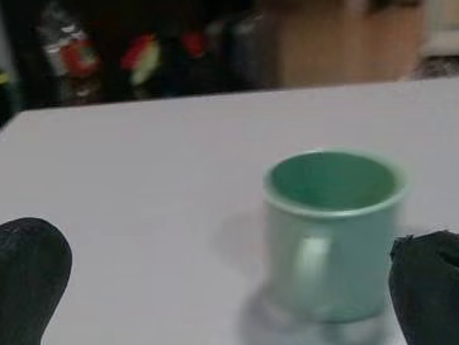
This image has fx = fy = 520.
How wide is the green mug at pixel column 331, row 199, for grasping purposes? Round it.
0.07 m
What distance is the green mug at pixel column 331, row 199 from the camera at? Round it.
0.32 m
Need the green mug at pixel column 331, row 199's length. Round it.
0.10 m
